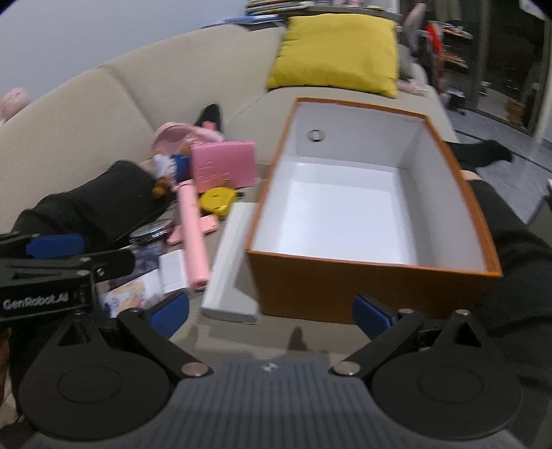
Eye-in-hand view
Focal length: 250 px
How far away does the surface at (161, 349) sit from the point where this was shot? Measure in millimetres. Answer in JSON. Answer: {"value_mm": 63}
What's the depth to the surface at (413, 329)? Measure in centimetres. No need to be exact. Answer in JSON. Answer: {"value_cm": 7}
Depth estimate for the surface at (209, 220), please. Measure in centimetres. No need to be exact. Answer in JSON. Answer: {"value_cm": 26}
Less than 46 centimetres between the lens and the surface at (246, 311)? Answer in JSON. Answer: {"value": true}
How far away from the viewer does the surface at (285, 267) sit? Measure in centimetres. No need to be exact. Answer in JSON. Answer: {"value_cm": 15}
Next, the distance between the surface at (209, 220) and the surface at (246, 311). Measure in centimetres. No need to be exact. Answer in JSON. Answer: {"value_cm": 11}
